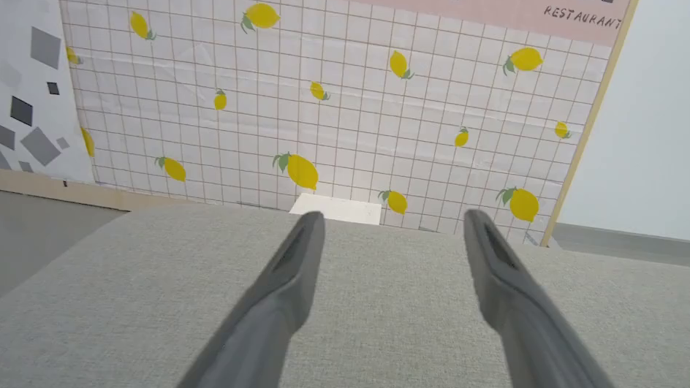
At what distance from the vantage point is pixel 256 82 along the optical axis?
888 millimetres

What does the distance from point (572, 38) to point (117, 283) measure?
920 mm

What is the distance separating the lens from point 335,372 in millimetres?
249

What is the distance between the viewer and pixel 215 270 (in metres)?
0.346

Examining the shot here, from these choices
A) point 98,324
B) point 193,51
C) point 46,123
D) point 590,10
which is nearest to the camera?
point 98,324

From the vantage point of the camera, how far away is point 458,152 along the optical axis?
88.8cm

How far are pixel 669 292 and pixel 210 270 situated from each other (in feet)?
1.592

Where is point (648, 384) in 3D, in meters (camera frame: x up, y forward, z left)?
(-0.146, 0.242, -0.230)

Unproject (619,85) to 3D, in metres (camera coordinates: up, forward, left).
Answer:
(0.303, 0.912, -0.760)

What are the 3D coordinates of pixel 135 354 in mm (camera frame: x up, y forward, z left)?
(-111, 257, 144)

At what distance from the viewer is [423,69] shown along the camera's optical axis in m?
0.819

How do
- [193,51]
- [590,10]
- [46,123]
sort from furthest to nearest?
[46,123] > [193,51] > [590,10]

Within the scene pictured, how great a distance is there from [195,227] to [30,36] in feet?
2.879

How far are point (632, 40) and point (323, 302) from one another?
1.079 meters

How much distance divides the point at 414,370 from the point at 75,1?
106.8cm

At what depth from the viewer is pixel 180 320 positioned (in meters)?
0.287

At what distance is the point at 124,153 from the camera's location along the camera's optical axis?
1.022 m

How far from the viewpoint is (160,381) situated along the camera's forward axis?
0.239 metres

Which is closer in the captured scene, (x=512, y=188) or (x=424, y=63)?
(x=424, y=63)

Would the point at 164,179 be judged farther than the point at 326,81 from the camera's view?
Yes

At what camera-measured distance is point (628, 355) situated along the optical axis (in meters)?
0.267

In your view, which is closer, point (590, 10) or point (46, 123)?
point (590, 10)

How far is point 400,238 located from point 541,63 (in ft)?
2.050
